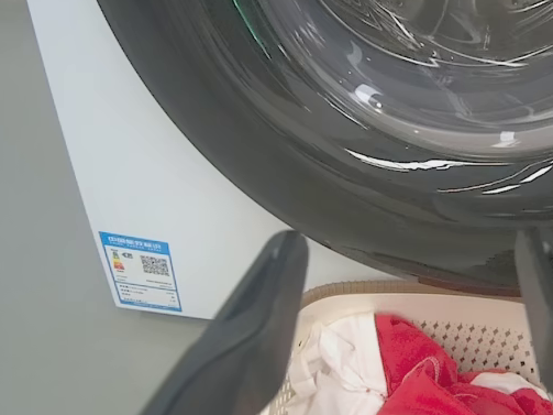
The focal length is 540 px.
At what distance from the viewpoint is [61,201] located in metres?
0.81

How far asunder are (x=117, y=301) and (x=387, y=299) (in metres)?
0.31

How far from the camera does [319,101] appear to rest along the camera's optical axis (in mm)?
392

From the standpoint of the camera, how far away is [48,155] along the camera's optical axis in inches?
34.81

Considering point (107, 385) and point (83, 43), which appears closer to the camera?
point (83, 43)

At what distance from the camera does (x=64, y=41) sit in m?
0.43

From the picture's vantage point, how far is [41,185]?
0.84 m

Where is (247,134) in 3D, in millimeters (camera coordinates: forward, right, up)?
(406, -20, 53)

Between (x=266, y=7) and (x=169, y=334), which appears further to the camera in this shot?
(x=169, y=334)

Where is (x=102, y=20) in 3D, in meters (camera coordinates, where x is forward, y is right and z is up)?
(0.412, -0.123, 0.135)

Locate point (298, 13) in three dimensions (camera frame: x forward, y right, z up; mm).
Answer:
(380, 14, 138)

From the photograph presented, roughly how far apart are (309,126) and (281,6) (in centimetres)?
8.7

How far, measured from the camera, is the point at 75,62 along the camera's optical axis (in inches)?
17.49

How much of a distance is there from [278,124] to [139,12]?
11.6 centimetres

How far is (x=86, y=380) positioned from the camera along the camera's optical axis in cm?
62.2

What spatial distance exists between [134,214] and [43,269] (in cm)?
24.1

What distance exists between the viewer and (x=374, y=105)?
39.3cm

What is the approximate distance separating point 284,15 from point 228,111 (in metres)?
0.08

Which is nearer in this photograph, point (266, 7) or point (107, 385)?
point (266, 7)

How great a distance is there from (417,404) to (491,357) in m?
0.13

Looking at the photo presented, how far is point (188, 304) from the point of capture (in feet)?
2.07
